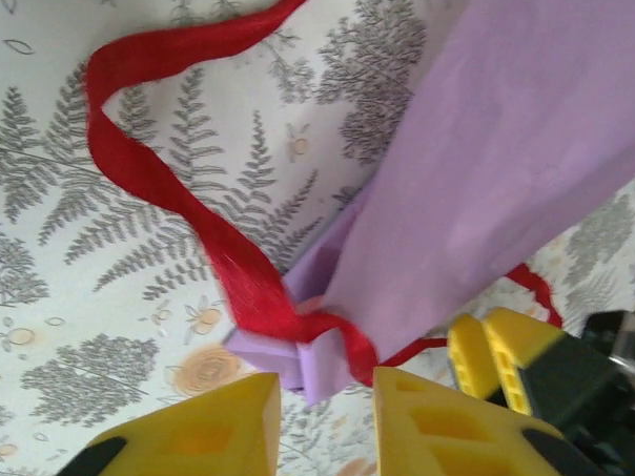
Input: The ribbon at [156, 176] further away than the spot at pixel [454, 369]? Answer in JSON.
Output: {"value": false}
Input: Can you tell how far the spot at pixel [122, 239] is from the camera? (Unit: centimetres) Answer in JSON.
Output: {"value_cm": 16.9}
Input: Quick check: how far is the spot at pixel [488, 281] from the spot at pixel [503, 179]? (Unit: centimetres) Answer in JSON.
Output: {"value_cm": 7.8}
Input: please estimate depth for the spot at pixel [187, 2]
(Unit: centimetres) Answer in JSON.
Output: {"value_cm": 13.6}
